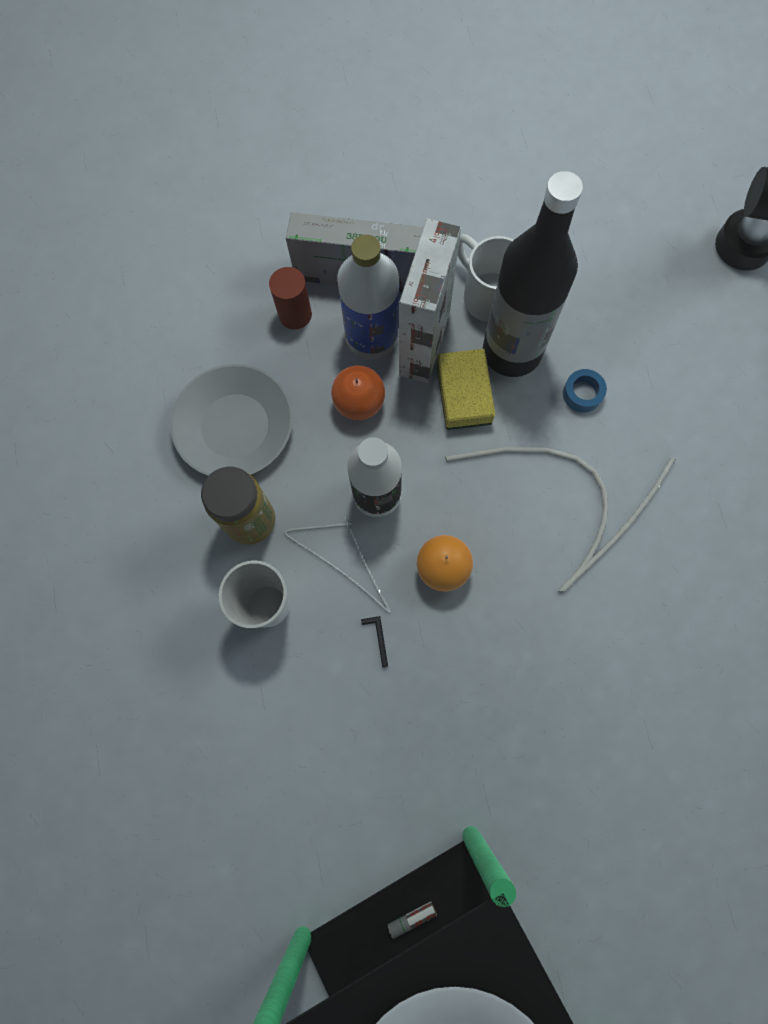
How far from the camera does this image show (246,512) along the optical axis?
757 mm

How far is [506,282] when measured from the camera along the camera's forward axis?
2.455ft

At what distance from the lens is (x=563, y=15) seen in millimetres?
1059

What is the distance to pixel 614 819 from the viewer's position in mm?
781

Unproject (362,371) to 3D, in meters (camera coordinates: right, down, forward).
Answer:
(-0.025, -0.165, 0.859)

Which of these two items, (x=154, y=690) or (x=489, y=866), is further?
(x=154, y=690)

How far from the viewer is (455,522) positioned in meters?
0.868

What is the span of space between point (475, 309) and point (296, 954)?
2.410ft

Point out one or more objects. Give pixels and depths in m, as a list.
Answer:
- cup (254, 595): 0.846 m
- battery (412, 920): 0.742 m

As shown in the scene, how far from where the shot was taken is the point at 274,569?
763mm

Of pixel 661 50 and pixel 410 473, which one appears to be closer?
pixel 410 473

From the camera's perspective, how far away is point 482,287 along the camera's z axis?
0.868 metres

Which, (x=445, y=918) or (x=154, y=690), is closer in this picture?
(x=445, y=918)

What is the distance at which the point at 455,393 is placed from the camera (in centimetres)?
87.7

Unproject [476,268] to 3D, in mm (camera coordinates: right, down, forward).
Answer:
(117, -308, 924)

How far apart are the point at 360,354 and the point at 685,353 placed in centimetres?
40.8

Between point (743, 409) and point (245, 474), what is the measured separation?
60.7cm

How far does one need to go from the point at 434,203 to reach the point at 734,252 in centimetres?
38.9
